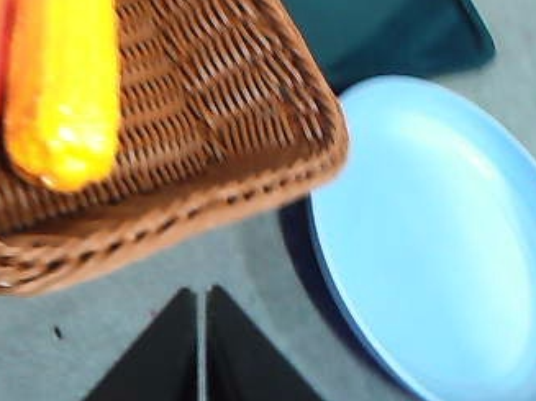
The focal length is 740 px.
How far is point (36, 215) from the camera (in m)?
0.312
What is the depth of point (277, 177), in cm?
31.1
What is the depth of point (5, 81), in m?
0.309
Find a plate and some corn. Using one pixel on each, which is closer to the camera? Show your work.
Plate: at (458, 274), depth ≈ 42.5 cm
Corn: at (64, 66), depth ≈ 29.1 cm
Comparison: 29.1 < 42.5
Closer: corn
